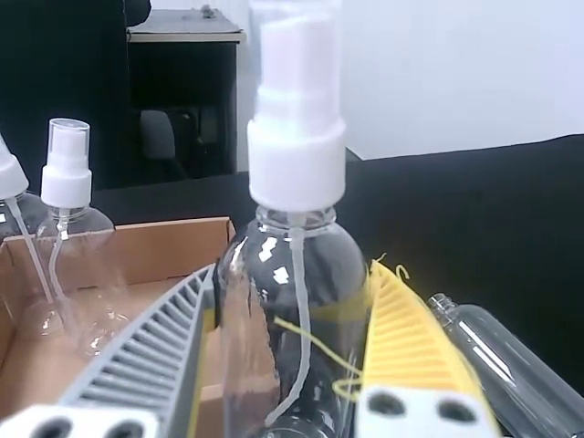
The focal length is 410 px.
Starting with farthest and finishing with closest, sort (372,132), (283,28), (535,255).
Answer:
1. (372,132)
2. (535,255)
3. (283,28)

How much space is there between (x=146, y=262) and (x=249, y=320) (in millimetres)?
234

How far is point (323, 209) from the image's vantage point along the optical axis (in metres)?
0.098

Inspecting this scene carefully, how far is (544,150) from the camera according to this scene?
25.87 inches

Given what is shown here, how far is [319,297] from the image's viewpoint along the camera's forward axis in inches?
3.95

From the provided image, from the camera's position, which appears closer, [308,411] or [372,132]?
[308,411]

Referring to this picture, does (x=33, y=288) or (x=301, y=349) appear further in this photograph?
(x=33, y=288)

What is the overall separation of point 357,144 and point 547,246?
0.789 meters

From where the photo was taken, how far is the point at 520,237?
45.8cm

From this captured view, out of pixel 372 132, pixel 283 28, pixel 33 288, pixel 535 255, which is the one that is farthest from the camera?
pixel 372 132

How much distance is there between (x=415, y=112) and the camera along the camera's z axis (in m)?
0.926

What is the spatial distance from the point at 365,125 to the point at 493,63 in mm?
441

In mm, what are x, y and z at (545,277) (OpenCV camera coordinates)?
(250, 61, 395)

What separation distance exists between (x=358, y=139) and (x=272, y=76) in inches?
44.59

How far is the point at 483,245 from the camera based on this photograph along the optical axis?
445 millimetres

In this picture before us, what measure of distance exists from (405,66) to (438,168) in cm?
41.1

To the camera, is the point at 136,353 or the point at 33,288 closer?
the point at 136,353

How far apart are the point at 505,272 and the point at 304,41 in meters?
0.397

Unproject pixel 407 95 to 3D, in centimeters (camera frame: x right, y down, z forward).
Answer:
(28.5, -26.6, 94.1)

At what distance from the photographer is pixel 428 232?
468 mm

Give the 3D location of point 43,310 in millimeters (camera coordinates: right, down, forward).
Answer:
(-179, 73, 313)

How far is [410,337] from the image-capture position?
9.5 cm

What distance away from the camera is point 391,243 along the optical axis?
1.474 feet
